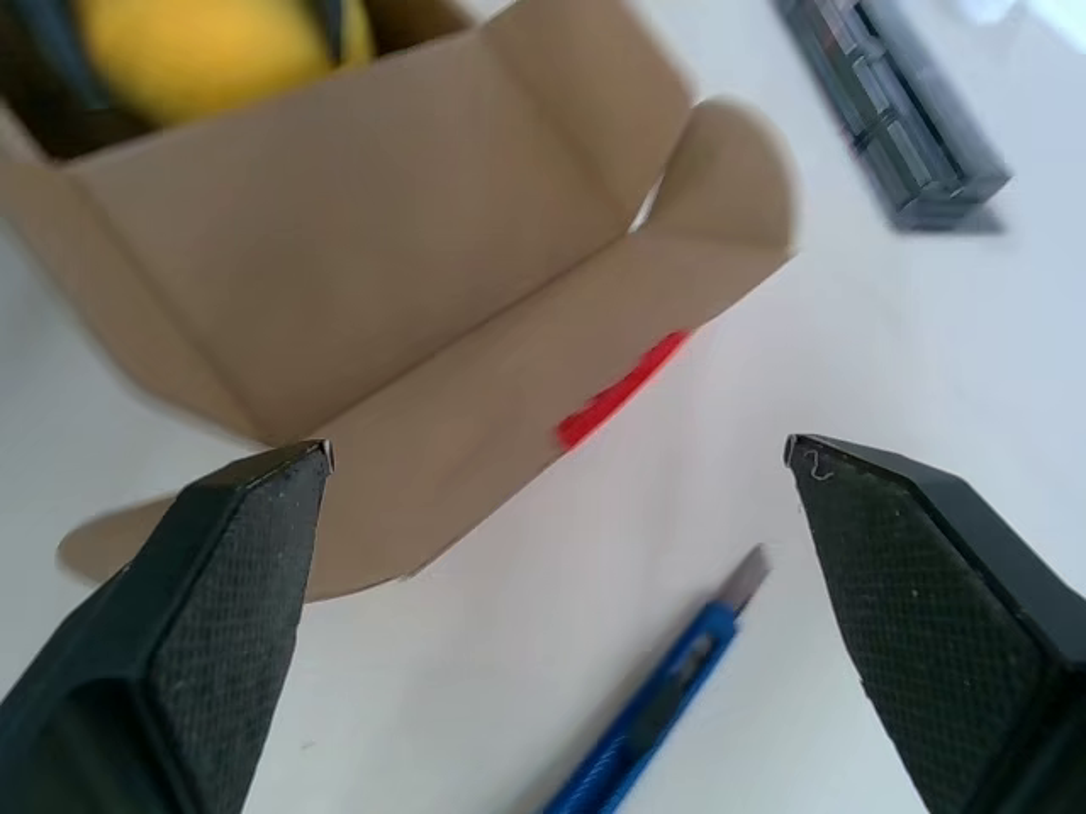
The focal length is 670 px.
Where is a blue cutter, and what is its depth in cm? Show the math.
Position in the image: (654, 713)
Endpoints: (649, 679), (686, 708)
Span in the image = √((686 - 649)² + (708 - 679)²) = 47 px
Actual span ≈ 1.3 cm
Distance = focal length × actual span / span in the image = 670 × 1.3 / 47 = 18.5 cm
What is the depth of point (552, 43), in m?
0.23
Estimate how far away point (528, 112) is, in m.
0.25
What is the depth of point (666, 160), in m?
0.24
